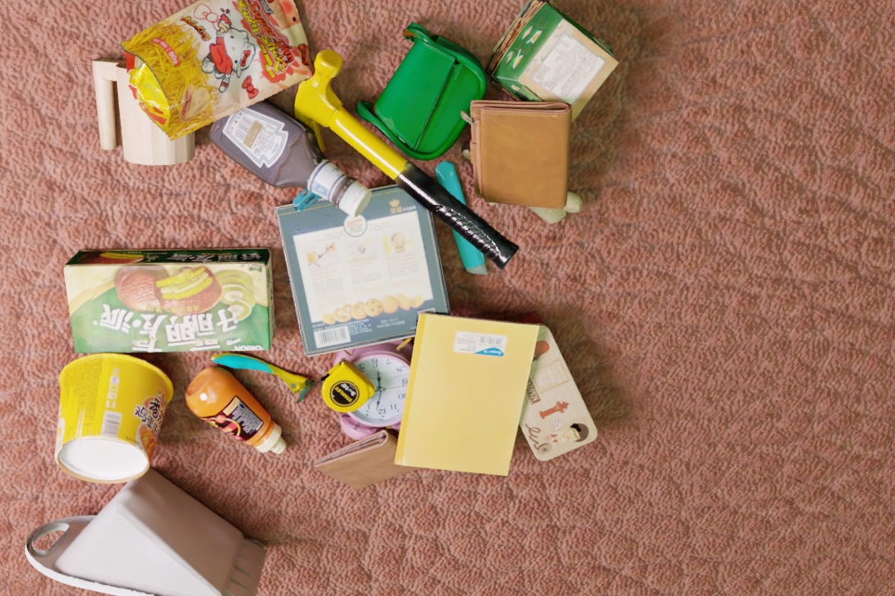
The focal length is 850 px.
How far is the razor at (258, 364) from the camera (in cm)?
108.1
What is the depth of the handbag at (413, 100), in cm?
95.9
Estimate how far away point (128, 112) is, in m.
0.909
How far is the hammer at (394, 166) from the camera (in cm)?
93.5
